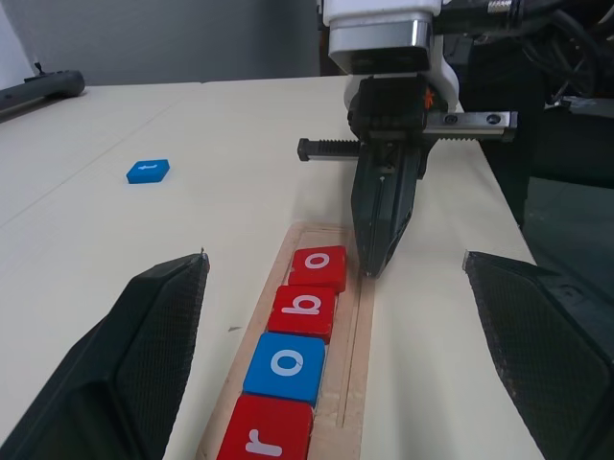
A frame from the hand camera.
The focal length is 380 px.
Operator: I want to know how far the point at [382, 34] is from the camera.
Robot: 5.4 in.
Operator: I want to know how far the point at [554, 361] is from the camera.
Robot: 2.7 in.
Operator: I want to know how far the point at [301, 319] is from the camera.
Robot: 6.7 in.
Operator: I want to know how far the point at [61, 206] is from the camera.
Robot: 11.9 in.
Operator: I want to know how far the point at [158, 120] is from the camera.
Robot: 18.3 in.
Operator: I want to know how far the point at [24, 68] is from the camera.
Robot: 26.3 in.
